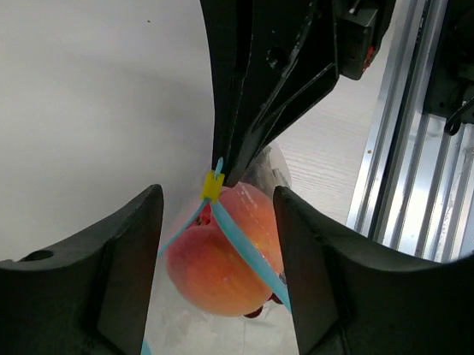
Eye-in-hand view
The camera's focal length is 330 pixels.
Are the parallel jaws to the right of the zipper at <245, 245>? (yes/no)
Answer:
No
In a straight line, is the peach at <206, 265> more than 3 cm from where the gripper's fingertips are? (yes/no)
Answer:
Yes
